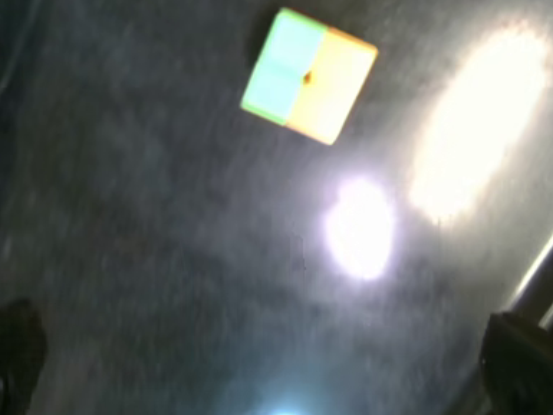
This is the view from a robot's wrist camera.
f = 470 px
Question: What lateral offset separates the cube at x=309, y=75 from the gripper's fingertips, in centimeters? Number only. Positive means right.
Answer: 1.7

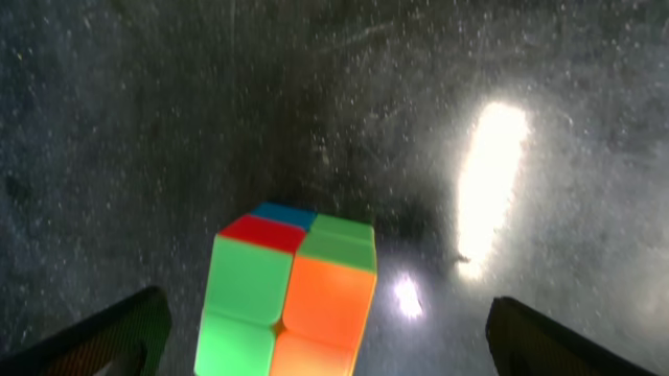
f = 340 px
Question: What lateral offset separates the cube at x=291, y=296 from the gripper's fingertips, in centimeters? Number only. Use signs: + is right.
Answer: -1.4

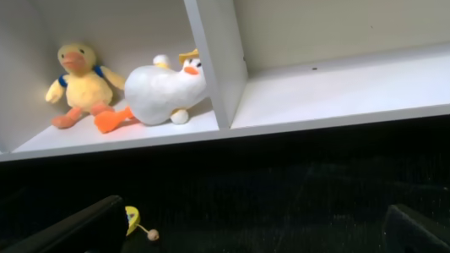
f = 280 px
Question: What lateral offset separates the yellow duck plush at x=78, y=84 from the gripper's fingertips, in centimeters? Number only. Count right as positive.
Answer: -28.2

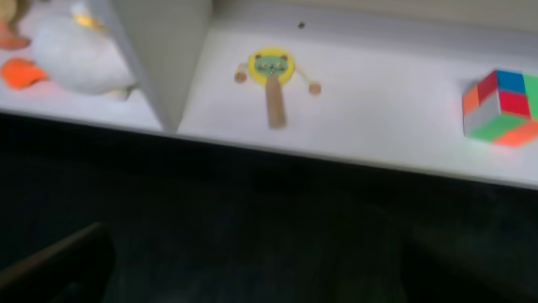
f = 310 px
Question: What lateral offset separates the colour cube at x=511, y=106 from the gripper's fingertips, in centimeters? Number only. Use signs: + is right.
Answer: 22.3

